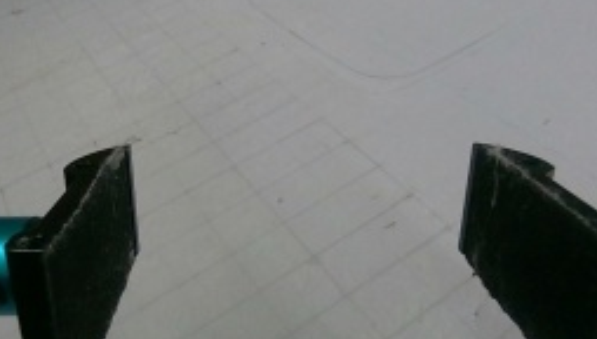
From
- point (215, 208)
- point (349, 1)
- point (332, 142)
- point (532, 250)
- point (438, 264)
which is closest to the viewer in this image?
point (532, 250)

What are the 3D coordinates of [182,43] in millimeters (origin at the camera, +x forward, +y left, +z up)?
(296, 69, 75)

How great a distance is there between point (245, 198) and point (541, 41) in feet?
0.56

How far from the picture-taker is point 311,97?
252mm

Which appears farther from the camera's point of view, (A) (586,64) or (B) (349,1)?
(B) (349,1)

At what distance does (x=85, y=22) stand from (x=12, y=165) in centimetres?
13.1

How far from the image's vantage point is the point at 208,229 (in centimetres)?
20.1

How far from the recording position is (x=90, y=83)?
0.908ft

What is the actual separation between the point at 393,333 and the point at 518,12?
201mm

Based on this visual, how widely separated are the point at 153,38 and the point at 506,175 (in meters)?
0.26

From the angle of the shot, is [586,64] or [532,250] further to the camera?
[586,64]

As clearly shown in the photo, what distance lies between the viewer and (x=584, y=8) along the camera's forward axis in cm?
28.3

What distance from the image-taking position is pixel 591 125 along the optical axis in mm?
224

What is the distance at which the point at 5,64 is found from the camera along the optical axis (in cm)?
29.8

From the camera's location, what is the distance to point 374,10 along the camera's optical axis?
0.989ft

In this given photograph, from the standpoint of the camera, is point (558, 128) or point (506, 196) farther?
point (558, 128)

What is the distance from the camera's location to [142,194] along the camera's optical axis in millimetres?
217

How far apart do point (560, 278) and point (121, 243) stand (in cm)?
7.4

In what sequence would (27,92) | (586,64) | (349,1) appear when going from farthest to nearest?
(349,1) > (27,92) > (586,64)

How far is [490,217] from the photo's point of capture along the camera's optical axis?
0.10m

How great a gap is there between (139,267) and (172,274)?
14 millimetres

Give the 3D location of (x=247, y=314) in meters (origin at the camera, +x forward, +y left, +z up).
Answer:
(0.175, 0.018, -0.050)

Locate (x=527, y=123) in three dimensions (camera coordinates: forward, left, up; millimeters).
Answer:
(228, -97, 20)
